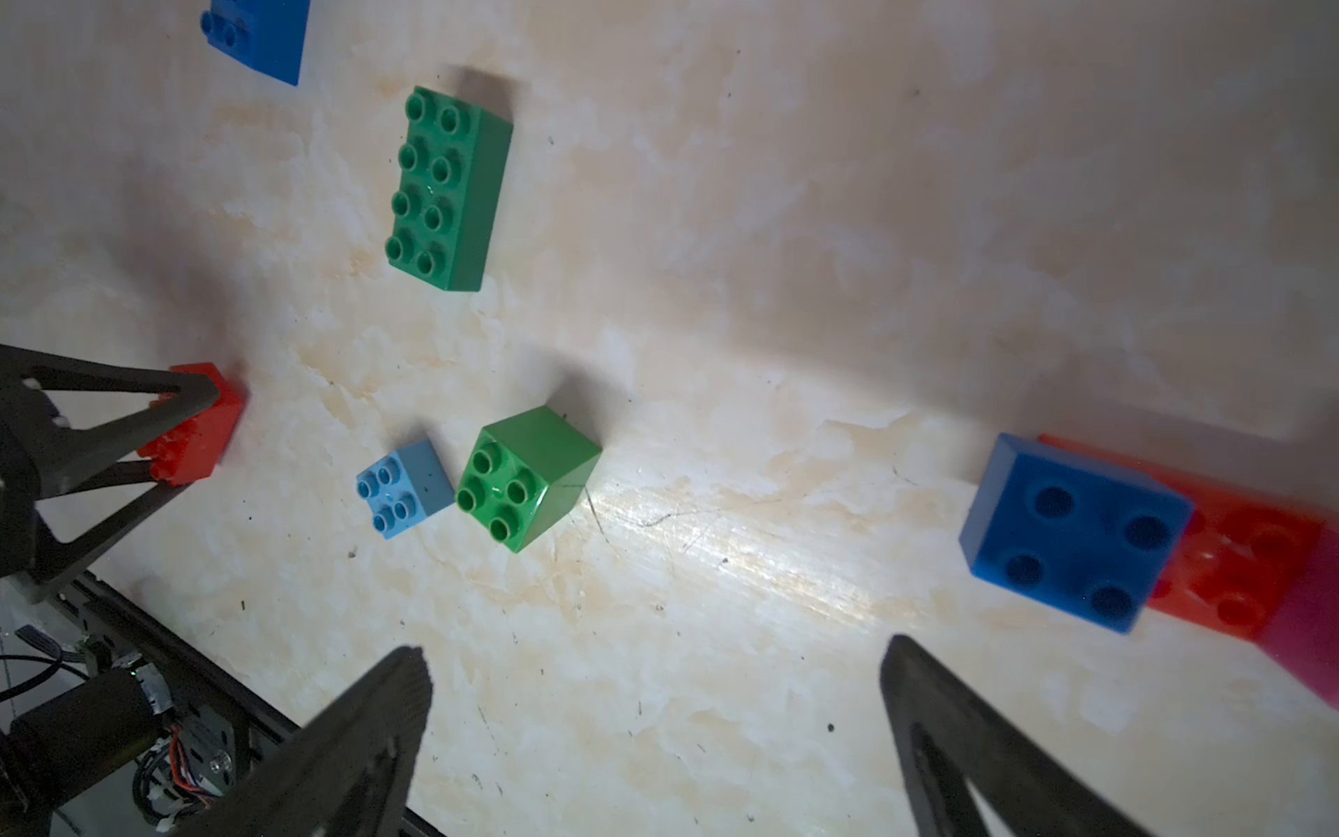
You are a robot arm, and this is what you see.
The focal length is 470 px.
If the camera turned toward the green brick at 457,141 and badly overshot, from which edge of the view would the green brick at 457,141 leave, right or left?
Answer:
right
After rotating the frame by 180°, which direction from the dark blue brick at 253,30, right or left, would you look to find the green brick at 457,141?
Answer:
left
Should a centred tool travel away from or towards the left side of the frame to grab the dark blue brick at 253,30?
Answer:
towards
